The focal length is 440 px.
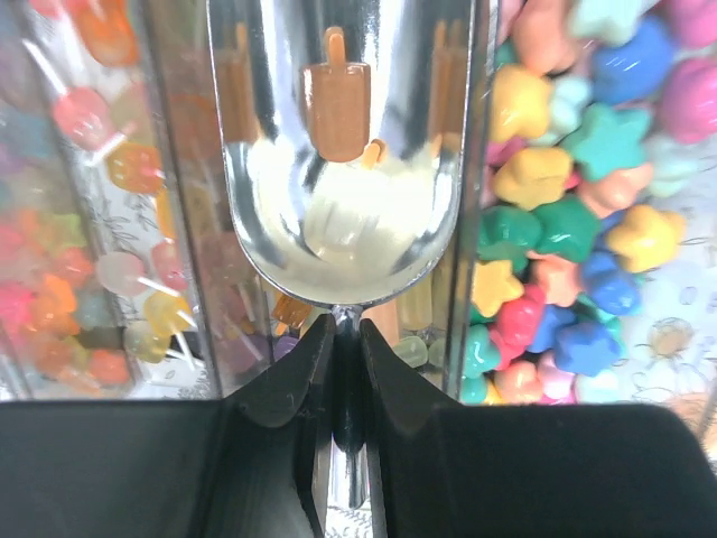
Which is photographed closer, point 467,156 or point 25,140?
point 467,156

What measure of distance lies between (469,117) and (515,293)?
6.5cm

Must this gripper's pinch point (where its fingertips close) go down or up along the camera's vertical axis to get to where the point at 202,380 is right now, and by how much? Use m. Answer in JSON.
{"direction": "down", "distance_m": 0.038}

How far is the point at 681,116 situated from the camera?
12.4 centimetres

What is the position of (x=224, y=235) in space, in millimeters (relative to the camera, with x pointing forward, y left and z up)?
(159, 45, 14)

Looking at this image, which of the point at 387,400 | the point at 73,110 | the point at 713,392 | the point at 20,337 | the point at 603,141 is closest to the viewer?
the point at 387,400

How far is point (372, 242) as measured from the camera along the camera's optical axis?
0.120m

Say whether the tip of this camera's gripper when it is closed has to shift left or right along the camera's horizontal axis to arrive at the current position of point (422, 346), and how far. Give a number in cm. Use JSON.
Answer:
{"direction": "right", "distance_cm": 3.4}

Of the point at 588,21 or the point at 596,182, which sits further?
the point at 596,182

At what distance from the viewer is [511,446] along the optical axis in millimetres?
32

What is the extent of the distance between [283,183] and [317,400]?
0.198 ft

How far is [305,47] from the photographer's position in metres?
0.104

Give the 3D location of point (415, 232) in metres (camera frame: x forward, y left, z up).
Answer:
(0.119, -0.018, 0.011)

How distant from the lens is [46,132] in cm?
17.6

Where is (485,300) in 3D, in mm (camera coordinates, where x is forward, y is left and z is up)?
(154, -48, -10)

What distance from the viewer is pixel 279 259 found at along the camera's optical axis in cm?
12.3

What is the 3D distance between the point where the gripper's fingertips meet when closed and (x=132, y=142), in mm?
109

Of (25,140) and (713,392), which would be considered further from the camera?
(713,392)

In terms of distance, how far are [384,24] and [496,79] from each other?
4.2cm

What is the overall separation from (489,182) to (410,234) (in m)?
0.042

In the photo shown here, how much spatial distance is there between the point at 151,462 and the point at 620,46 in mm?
146

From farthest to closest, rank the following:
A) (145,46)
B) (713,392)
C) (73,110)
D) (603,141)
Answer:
(713,392), (73,110), (603,141), (145,46)

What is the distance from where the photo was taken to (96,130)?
0.559ft

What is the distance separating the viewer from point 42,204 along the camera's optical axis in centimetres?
18.6

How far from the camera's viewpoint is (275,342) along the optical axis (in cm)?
20.9

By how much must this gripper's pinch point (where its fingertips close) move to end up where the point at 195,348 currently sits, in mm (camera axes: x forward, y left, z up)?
(66, 74, -19)
